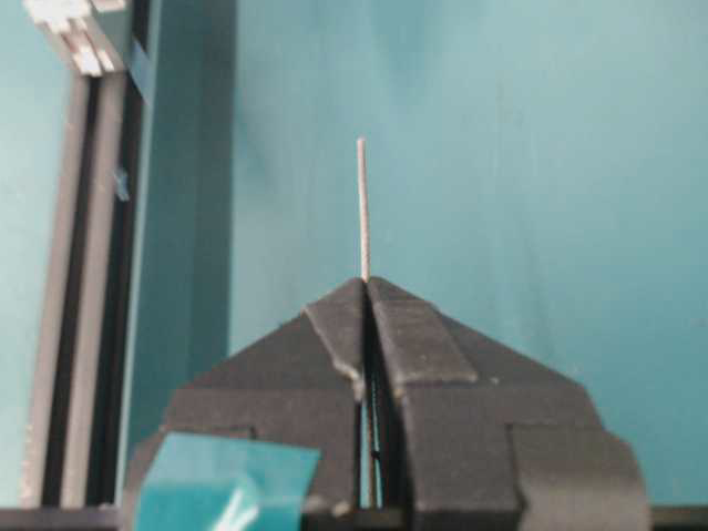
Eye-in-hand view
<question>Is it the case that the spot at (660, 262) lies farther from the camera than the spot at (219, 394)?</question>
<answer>Yes</answer>
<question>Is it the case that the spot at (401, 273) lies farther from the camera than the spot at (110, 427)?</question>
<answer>Yes</answer>
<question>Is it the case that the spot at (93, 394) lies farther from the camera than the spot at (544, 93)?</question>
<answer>No</answer>
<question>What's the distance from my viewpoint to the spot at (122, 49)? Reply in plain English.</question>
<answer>The z-distance from the camera to the spot at (122, 49) is 9.4 inches.</answer>
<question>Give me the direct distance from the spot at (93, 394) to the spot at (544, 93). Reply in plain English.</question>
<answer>The direct distance between the spot at (93, 394) and the spot at (544, 93) works out to 7.2 inches.</answer>
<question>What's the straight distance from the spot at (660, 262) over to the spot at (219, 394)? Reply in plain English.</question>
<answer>In the real scene, the spot at (660, 262) and the spot at (219, 394) are separated by 7.6 inches, point to point.</answer>
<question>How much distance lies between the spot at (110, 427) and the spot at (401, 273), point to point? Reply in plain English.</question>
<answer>distance from the spot at (110, 427) to the spot at (401, 273) is roughly 4.1 inches</answer>
